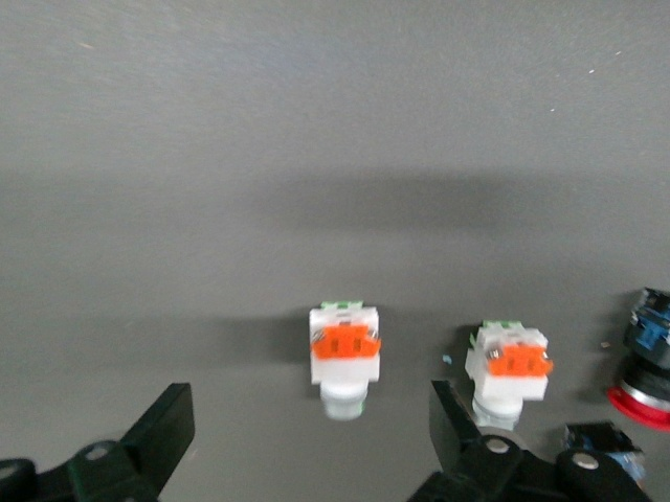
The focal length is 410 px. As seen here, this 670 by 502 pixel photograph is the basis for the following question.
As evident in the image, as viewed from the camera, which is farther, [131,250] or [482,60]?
[131,250]

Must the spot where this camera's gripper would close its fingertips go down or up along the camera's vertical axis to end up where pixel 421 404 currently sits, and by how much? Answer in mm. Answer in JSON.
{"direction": "down", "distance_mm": 36}

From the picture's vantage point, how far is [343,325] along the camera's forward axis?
215mm

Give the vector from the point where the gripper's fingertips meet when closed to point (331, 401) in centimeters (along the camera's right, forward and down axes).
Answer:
(0.6, 6.6, 2.1)

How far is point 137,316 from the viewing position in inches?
9.26

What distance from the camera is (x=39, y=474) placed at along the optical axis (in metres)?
0.11

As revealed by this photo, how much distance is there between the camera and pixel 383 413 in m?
0.27

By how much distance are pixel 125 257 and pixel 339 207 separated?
0.400 ft

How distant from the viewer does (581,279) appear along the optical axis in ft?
0.80

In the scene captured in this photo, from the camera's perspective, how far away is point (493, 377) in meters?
0.22

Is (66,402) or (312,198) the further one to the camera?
(66,402)

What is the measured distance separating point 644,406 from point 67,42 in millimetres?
366

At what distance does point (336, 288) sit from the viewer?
237 mm

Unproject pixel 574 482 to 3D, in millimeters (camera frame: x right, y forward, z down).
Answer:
(53, 90, 51)

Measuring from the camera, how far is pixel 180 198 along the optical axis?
0.705ft

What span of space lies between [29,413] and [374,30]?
30.2cm

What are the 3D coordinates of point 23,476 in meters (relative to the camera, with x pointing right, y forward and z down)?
(-0.076, 0.097, 0.053)

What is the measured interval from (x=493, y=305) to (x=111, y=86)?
23.9 centimetres

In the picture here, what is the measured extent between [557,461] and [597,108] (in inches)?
7.46

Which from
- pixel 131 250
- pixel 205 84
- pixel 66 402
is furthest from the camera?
pixel 66 402

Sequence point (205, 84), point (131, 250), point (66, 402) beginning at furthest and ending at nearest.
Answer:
point (66, 402) → point (131, 250) → point (205, 84)

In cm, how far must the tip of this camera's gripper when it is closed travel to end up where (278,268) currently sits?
8.9

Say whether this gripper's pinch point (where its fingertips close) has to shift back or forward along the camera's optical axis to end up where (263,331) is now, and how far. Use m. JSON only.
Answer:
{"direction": "forward", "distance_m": 0.079}

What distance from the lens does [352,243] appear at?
228 mm

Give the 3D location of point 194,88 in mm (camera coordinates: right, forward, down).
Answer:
(-71, 198, -82)

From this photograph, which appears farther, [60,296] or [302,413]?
[302,413]

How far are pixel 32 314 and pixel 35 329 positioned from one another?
0.034 ft
